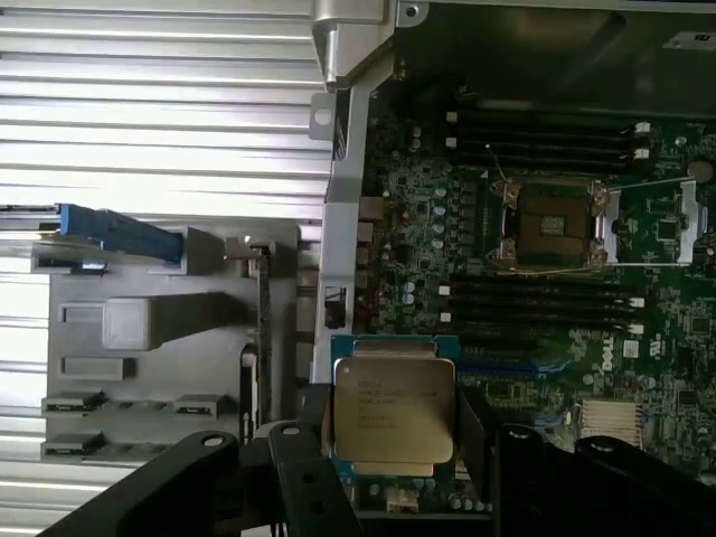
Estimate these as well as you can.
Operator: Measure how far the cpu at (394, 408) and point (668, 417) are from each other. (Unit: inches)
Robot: About 12.9in apart.
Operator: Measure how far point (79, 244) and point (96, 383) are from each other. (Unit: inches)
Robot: About 7.1in apart.
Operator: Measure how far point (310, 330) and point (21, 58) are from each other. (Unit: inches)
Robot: About 14.2in apart.
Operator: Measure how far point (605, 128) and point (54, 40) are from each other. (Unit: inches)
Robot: About 19.2in apart.
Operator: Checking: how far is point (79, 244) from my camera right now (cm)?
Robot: The depth is 25.3cm.
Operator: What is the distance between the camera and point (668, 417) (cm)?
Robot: Roughly 34.9cm from the viewpoint.
